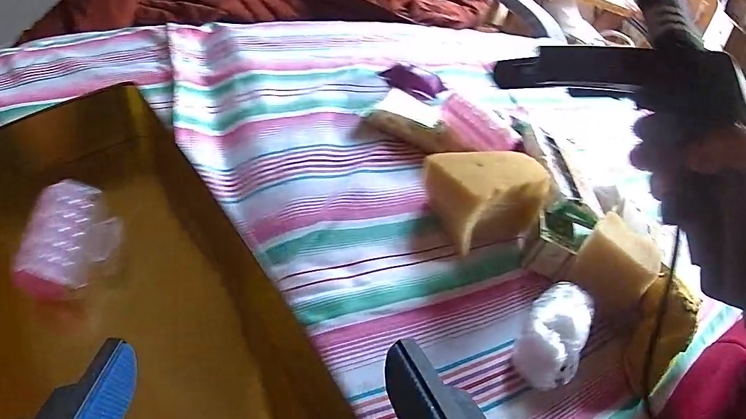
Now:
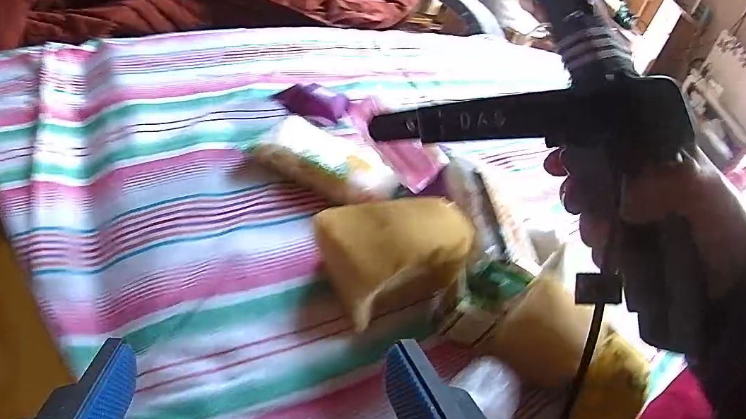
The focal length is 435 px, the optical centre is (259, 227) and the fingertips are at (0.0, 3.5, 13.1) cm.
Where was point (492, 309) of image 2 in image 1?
[567, 244]
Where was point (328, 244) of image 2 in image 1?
[436, 181]
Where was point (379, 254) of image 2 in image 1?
[478, 184]
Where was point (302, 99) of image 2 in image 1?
[404, 76]
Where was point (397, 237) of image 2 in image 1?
[492, 174]
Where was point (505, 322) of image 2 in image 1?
[579, 254]
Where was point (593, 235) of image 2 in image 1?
[660, 189]
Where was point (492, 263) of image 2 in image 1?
[567, 203]
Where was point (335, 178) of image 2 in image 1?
[438, 138]
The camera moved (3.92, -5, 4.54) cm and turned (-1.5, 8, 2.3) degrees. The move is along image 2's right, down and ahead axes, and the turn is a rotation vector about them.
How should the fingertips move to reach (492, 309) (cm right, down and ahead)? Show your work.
Match in image 1: (567, 244)
Lens distortion: too large to triangulate
Estimated depth ~ 21.8 cm
Right of the camera ~ 13.2 cm
Down from the camera ~ 4.6 cm
From the fingertips = (right, down, depth) - fingertips = (13.2, 4.6, 21.8) - (0.0, 3.5, 13.1) = (13.2, 1.1, 8.7) cm
Would closing now pinch that exact spot? no
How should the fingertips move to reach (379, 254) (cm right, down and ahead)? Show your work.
Match in image 1: (478, 184)
Lens distortion: too large to triangulate
Estimated depth ~ 20.8 cm
Right of the camera ~ 5.9 cm
Down from the camera ~ 1.3 cm
From the fingertips = (right, down, depth) - fingertips = (5.9, 1.3, 20.8) - (0.0, 3.5, 13.1) = (5.9, -2.2, 7.7) cm
Would closing now pinch that exact spot? no
